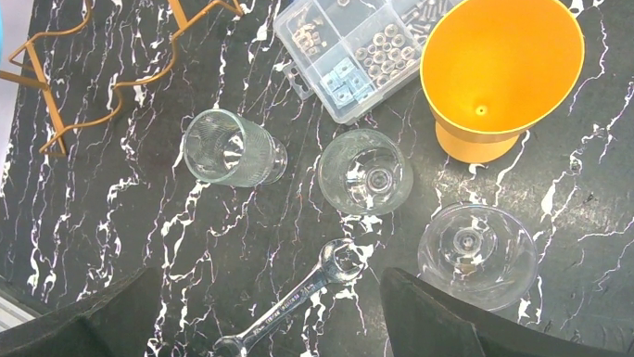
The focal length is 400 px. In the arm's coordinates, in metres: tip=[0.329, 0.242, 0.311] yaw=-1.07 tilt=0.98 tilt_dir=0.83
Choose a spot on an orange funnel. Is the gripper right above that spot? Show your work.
Orange funnel: at (503, 50)
Going straight down, the gripper lands at: (392, 249)
Gap right in the picture: about 0.095 m
Gap up in the picture: about 0.137 m
Picture right, in the arm's axes = (cos(yaw), sin(yaw)) = (cos(-1.07), sin(-1.07)) = (0.480, -0.877)
Picture up, in the arm's axes = (-sin(yaw), cos(yaw)) = (0.877, 0.480)
Move = gap right * picture right + gap up * picture up = 0.095 * (0.480, -0.877) + 0.137 * (0.877, 0.480) = (0.166, -0.018) m
Goal = tip + move = (0.329, 0.242) + (0.166, -0.018) = (0.495, 0.224) m
Distance to move = sqrt(0.166^2 + (-0.018)^2) = 0.167 m
Lined up (within 0.02 m)? 0.167 >= 0.02, so no
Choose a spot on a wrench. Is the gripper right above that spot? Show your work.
Wrench: at (337, 268)
Going straight down, the gripper lands at: (392, 249)
Gap right in the picture: about -0.057 m
Gap up in the picture: about -0.020 m
Picture right, in the arm's axes = (cos(yaw), sin(yaw)) = (cos(-1.07), sin(-1.07)) = (0.480, -0.877)
Picture up, in the arm's axes = (-sin(yaw), cos(yaw)) = (0.877, 0.480)
Move = gap right * picture right + gap up * picture up = -0.057 * (0.480, -0.877) + (-0.020) * (0.877, 0.480) = (-0.045, 0.040) m
Goal = tip + move = (0.329, 0.242) + (-0.045, 0.040) = (0.284, 0.282) m
Distance to move = sqrt((-0.045)^2 + 0.040^2) = 0.060 m
Lined up (within 0.02 m)? 0.060 >= 0.02, so no
